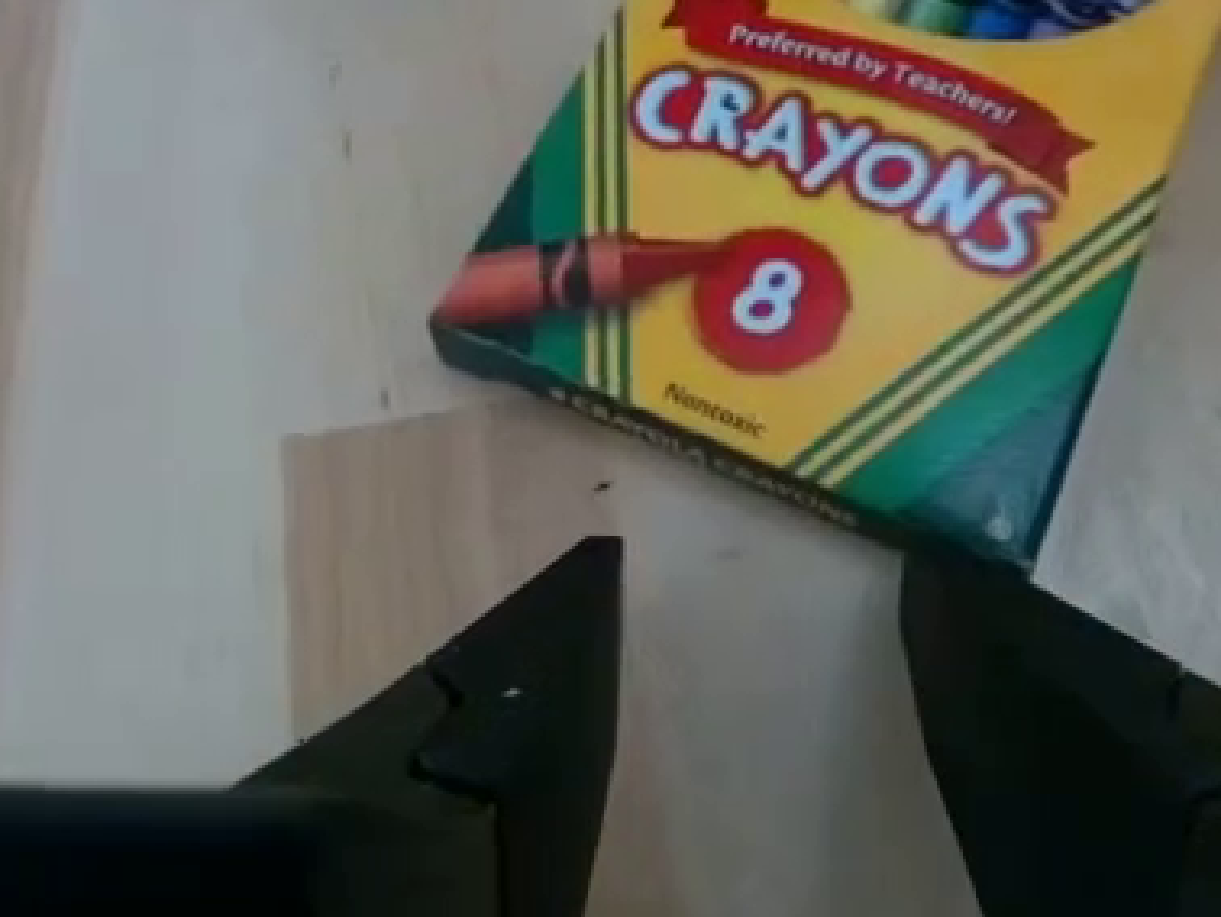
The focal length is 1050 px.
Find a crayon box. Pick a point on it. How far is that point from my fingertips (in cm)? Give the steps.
Where the fingertips would meet: pixel (769, 575), depth ≈ 10.9 cm
Crayon box: pixel (805, 259), depth ≈ 12.0 cm
Forward = object depth − fingertip depth = 12.0 − 10.9 = 1.1 cm
Right of the fingertips ≈ 0.5 cm
Down from the fingertips ≈ -3.4 cm
Distance = √(forward² + right² + down²) = √(1.1² + 0.5² + (-3.4)²) = 3.6 cm
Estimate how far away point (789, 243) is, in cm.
12.1
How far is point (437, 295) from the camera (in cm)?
13.2
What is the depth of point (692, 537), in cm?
11.9
